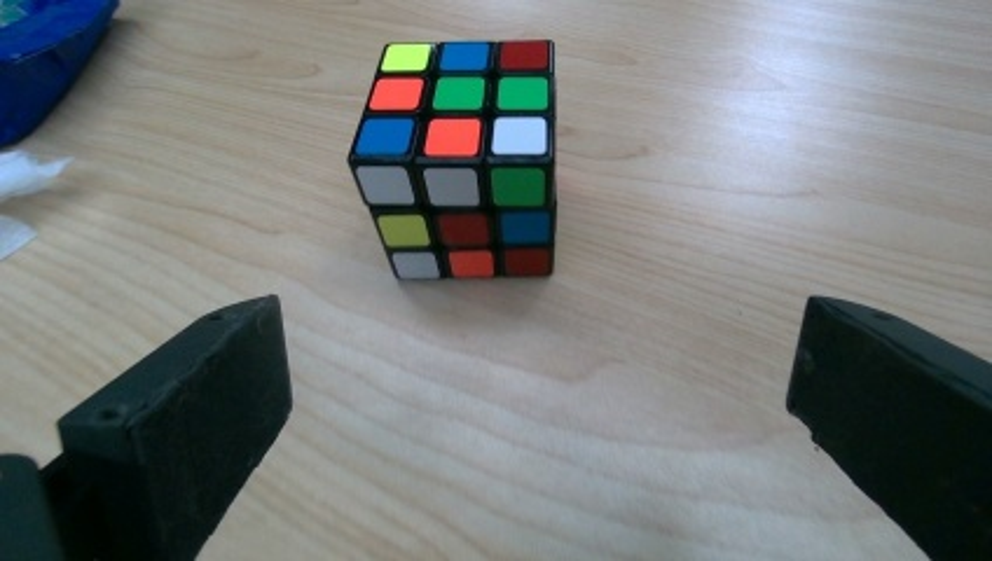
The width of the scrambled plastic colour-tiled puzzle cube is 0.056 metres.
